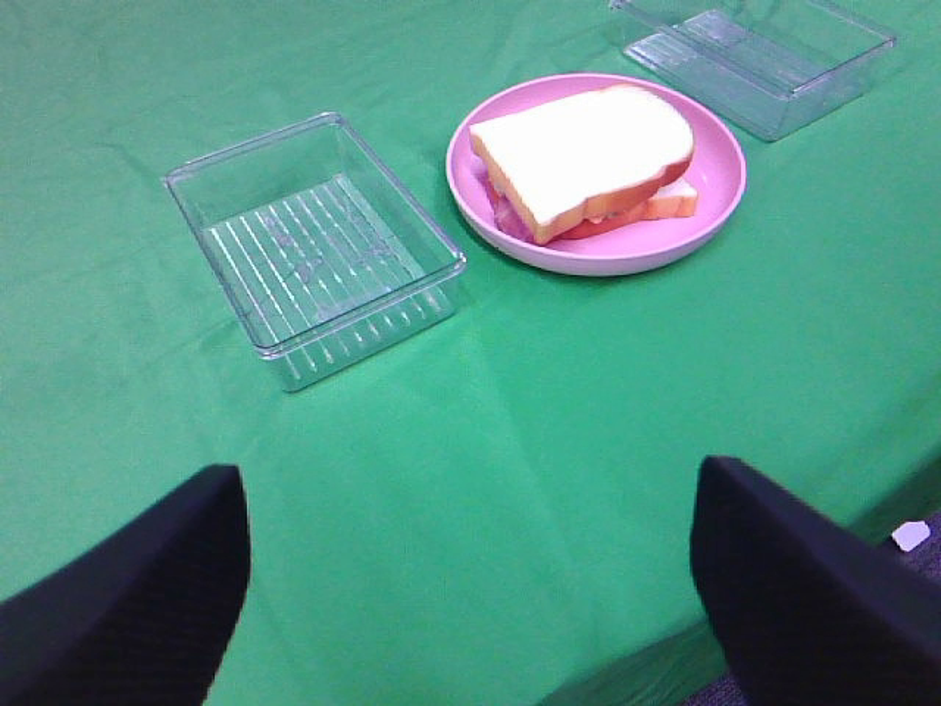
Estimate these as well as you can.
Width of the sandwich please.
Answer:
about 0.143 m
How far is the pink plate near column 713, row 183 located from the sandwich near column 587, row 161?
Answer:
about 0.102 m
camera to the sandwich distance pls
Answer:
about 0.491 m
